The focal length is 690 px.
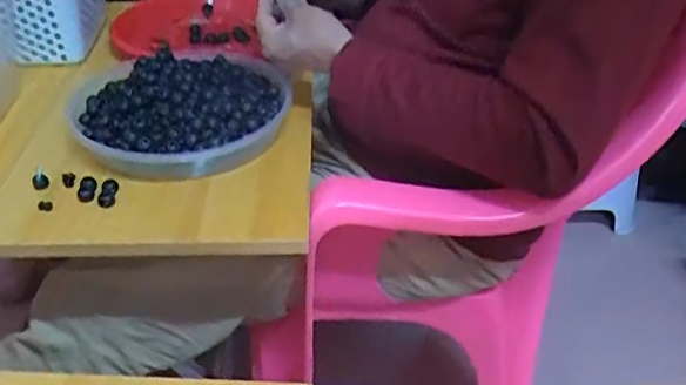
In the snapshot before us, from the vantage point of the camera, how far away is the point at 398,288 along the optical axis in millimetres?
772

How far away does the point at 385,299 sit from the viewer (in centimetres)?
78.3

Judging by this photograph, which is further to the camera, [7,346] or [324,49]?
[7,346]

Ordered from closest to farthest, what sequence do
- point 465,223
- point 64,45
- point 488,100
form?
point 488,100
point 465,223
point 64,45

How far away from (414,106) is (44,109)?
37.5 cm

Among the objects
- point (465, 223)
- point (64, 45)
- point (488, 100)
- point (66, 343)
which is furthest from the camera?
point (64, 45)

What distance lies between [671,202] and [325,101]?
90.8 cm

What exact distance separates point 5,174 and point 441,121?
0.425 metres

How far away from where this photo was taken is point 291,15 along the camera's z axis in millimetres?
715

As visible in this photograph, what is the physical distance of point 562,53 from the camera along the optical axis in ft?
1.951

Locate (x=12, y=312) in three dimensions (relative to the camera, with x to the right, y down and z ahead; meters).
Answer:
(-0.577, 0.210, 1.199)

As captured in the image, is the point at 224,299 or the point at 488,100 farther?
the point at 224,299

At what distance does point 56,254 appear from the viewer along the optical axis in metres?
0.584

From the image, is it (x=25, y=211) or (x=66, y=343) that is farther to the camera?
(x=66, y=343)

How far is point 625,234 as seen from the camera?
4.475 ft

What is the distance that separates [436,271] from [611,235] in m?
0.732

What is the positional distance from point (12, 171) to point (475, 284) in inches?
19.81

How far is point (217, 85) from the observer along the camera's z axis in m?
0.735

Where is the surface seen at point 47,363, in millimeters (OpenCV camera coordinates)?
(-327, 189, 759)

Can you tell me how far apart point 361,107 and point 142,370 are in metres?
0.394

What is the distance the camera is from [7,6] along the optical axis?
81.0 cm

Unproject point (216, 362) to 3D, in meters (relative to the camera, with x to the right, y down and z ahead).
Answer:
(-0.180, 0.242, 0.980)

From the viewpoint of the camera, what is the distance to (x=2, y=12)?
81.6 cm
